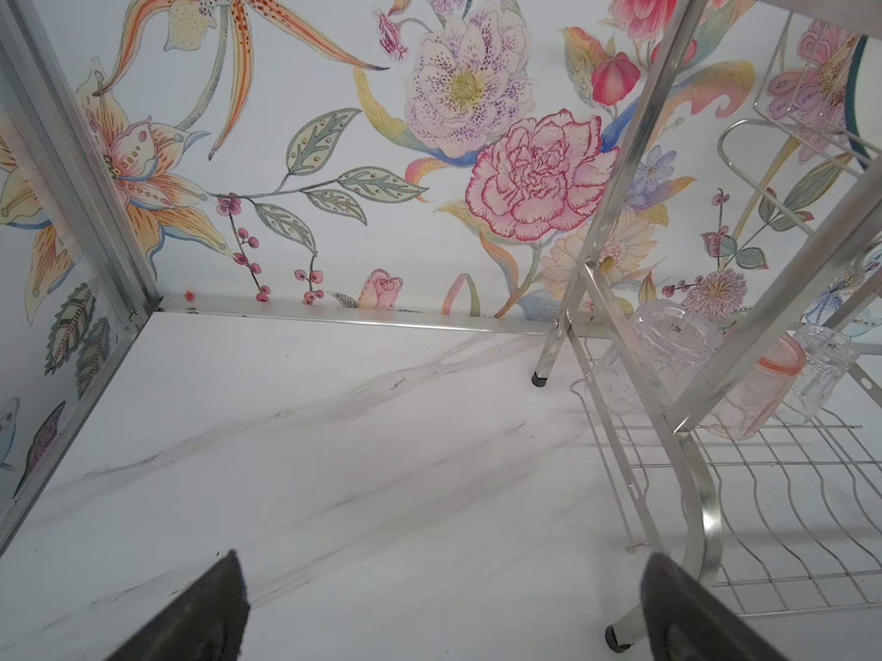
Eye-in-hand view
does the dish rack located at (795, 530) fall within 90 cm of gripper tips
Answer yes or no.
yes
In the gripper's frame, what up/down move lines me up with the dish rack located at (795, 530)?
21.9 cm down
